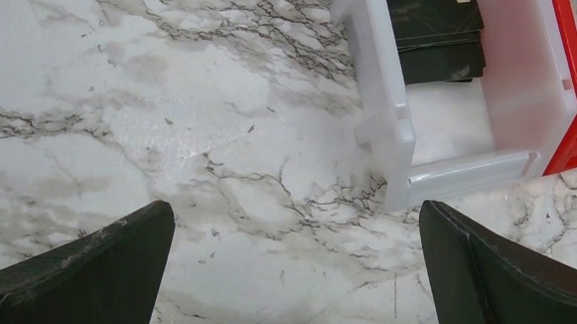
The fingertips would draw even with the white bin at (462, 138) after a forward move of 14.0 cm.
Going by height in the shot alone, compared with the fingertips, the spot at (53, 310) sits lower.
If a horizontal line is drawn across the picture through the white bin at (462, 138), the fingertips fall below it.
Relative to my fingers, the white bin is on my right.
